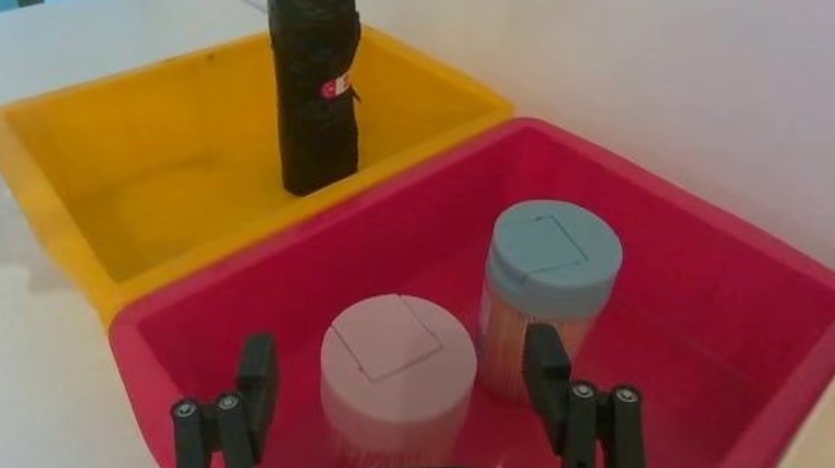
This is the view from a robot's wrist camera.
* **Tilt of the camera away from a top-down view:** 48 degrees
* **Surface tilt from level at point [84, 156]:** 87 degrees
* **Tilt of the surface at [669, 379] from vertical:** 88 degrees
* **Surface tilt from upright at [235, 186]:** 89 degrees
